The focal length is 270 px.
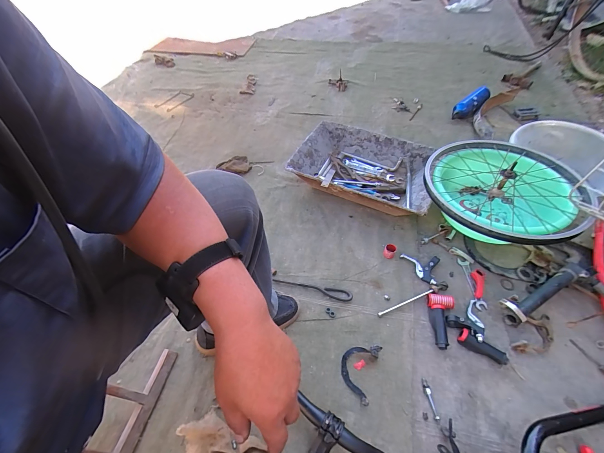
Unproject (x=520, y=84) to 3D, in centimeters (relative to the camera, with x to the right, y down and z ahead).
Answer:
(91.5, -59.4, 112.7)

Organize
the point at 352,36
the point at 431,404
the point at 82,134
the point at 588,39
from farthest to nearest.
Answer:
the point at 352,36, the point at 588,39, the point at 431,404, the point at 82,134

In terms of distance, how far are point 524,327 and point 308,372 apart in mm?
539

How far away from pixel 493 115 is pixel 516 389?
983 millimetres

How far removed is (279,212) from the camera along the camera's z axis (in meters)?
0.94

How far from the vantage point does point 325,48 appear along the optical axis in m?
1.61

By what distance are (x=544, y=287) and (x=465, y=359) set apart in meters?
0.27

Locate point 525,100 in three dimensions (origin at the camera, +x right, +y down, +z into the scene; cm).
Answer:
(89.7, -50.3, 107.7)

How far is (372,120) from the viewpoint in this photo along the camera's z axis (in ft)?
3.83

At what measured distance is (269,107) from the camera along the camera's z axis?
1374 mm

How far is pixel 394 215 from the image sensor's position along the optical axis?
2.921ft

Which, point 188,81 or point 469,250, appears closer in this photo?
point 469,250

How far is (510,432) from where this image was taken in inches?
21.51

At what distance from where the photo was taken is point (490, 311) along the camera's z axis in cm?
69.1

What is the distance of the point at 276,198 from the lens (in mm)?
991

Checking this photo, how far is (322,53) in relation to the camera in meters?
1.64

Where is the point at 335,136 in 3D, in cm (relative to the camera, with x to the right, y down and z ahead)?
(13.2, -35.1, 105.4)

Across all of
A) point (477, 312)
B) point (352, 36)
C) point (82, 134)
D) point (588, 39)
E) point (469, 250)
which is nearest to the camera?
point (82, 134)

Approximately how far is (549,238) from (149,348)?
3.289ft

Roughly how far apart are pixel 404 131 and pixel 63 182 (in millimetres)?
1150

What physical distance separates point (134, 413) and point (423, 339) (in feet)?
2.29

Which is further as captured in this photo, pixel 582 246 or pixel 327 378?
pixel 582 246

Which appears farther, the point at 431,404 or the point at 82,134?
the point at 431,404
